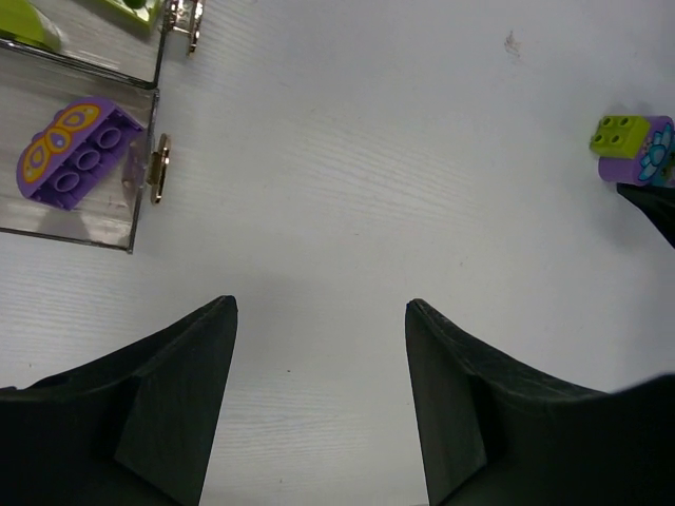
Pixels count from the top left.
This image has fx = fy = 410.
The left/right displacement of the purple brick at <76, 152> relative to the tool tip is 4.9 in to the left.
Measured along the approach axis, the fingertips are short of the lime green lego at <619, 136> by 8.8 in.
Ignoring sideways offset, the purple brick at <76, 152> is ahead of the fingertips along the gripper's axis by 3.6 in.
